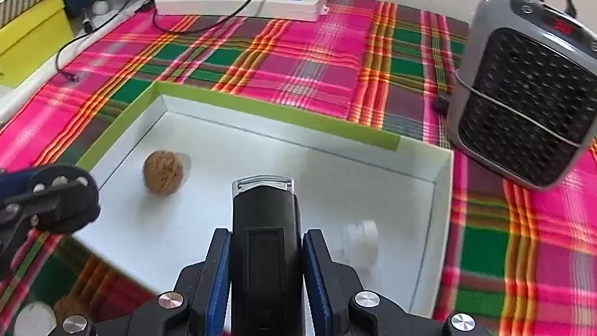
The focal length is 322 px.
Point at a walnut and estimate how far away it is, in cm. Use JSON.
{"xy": [164, 172], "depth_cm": 21.0}
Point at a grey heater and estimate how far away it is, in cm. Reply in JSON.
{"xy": [533, 90], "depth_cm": 14.6}
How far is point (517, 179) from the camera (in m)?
0.19
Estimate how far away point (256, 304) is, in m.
0.10
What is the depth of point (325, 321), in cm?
7.4
